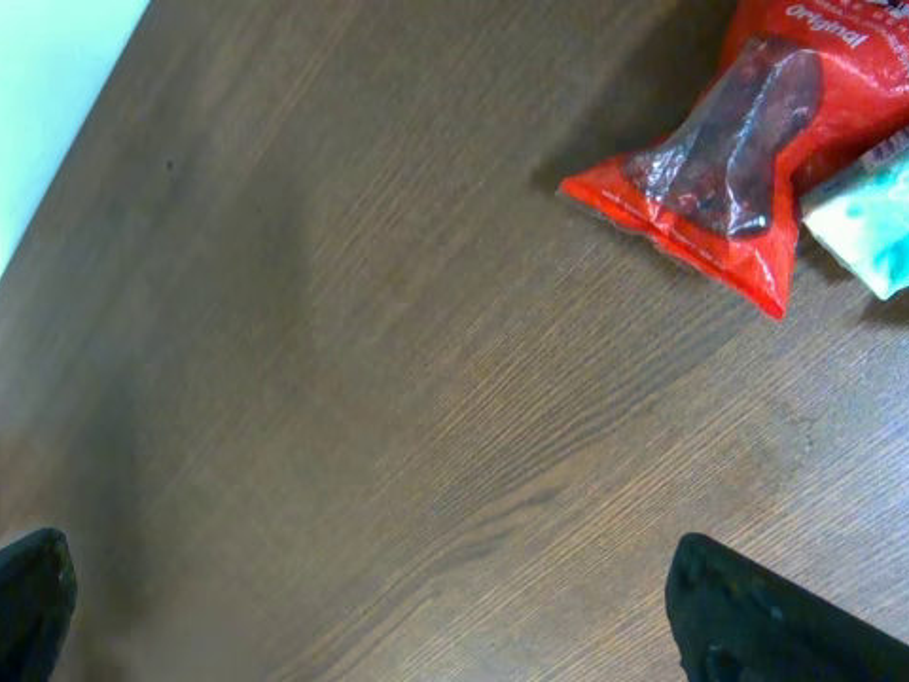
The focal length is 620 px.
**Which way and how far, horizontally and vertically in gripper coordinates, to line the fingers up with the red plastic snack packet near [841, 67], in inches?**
right by 6.9 in / up by 2.7 in

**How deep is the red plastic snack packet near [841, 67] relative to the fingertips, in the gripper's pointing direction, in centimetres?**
17.7 cm

